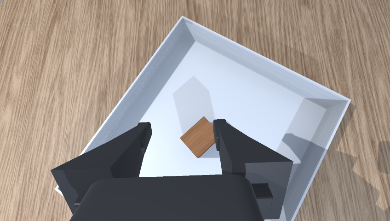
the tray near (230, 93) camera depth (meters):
0.305
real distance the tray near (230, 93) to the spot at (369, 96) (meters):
0.216
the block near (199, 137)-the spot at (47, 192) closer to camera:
block near (199, 137)
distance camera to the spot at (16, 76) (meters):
0.342
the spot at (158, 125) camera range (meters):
0.299
